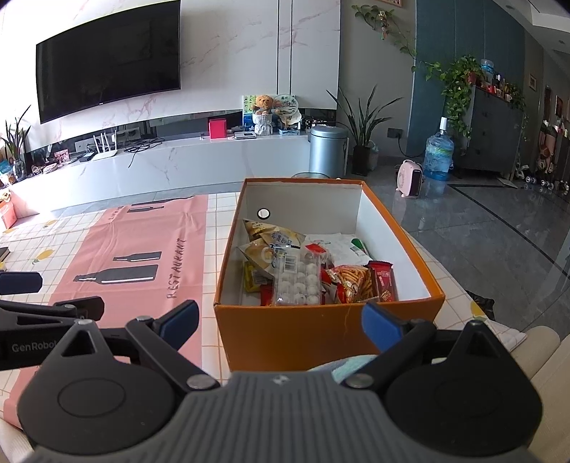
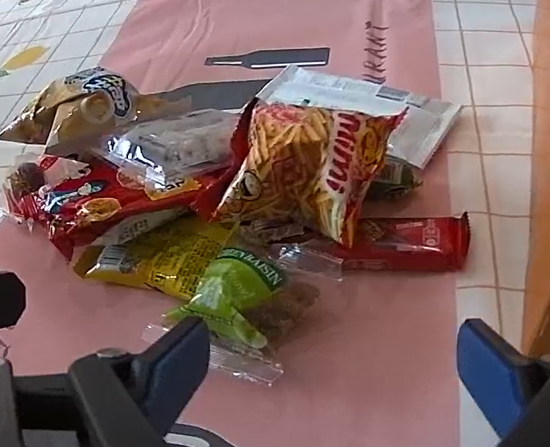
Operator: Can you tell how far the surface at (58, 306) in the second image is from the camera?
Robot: 29.9 centimetres
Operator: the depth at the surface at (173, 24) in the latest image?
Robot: 48.5 centimetres
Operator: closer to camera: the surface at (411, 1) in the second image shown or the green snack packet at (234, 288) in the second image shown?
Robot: The green snack packet at (234, 288) in the second image shown
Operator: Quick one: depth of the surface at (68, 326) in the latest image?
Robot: 28.8 centimetres
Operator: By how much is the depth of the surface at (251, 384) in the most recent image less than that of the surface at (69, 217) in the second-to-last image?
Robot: 31.3 centimetres
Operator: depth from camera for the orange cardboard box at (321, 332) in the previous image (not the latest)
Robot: 22.5 centimetres
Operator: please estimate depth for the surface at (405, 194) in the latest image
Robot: 30.5 centimetres
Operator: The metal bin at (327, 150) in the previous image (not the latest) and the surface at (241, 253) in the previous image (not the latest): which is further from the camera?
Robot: The metal bin at (327, 150) in the previous image (not the latest)
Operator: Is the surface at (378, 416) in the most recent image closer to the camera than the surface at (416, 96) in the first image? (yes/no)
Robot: Yes
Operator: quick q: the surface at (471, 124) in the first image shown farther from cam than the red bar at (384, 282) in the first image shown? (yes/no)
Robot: Yes
